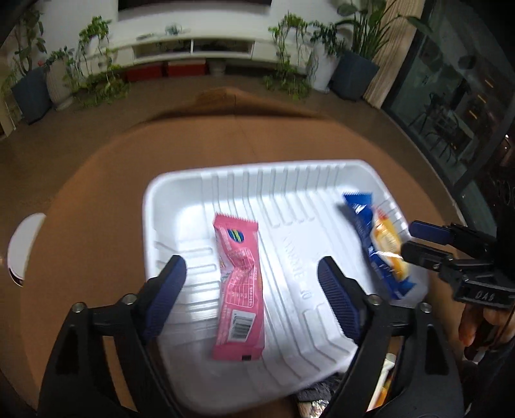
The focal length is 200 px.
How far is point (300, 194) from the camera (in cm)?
22.0
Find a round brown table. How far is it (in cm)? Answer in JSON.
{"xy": [97, 206], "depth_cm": 17.0}
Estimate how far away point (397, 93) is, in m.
1.677
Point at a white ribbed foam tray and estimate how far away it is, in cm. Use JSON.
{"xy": [180, 199], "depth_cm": 17.7}
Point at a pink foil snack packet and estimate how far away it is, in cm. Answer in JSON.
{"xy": [239, 286], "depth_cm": 13.0}
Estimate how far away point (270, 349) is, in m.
0.125
